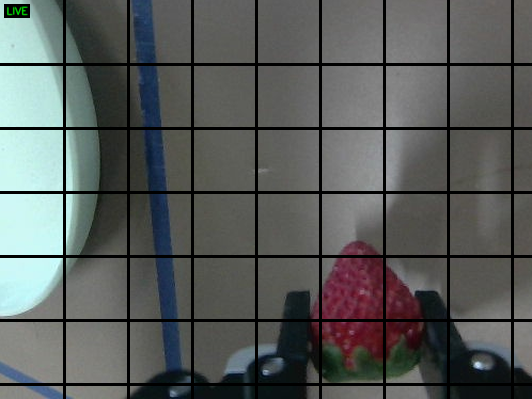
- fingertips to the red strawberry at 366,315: 1.2 inches
